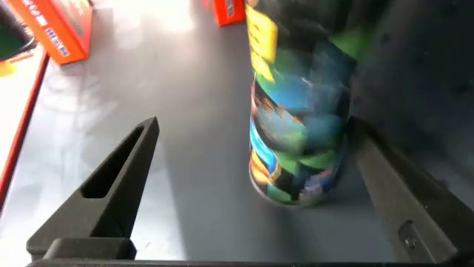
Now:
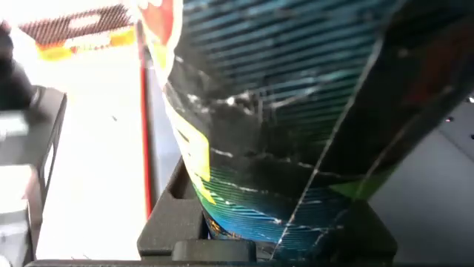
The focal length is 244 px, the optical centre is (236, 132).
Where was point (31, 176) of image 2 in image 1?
out of view
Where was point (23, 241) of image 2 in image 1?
out of view
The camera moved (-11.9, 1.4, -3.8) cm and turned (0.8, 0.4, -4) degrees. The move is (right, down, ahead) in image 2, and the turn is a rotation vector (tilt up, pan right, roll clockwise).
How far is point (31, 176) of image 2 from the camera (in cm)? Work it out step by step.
In image 1: out of view, so can't triangulate
Depth by eye ≈ 35.4 cm
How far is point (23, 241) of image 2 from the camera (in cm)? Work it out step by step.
In image 1: out of view, so can't triangulate
Depth by eye ≈ 32.6 cm
